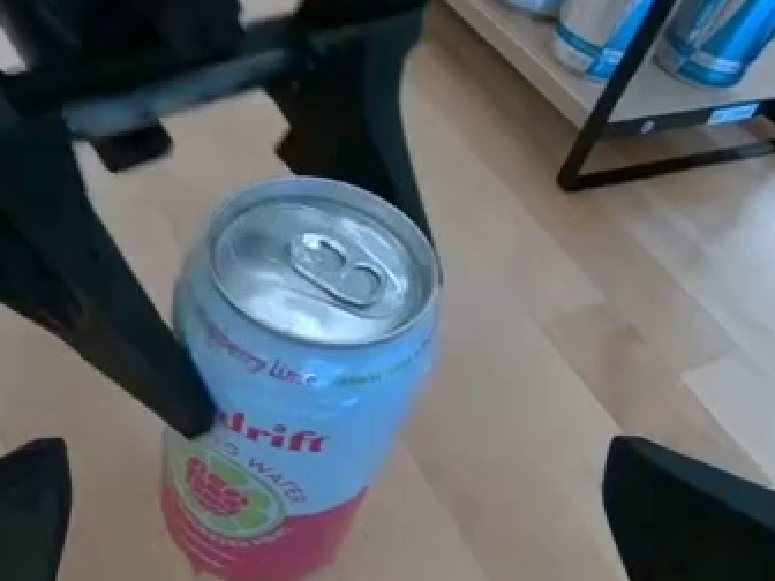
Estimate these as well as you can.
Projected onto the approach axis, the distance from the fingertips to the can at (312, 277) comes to 7 cm.
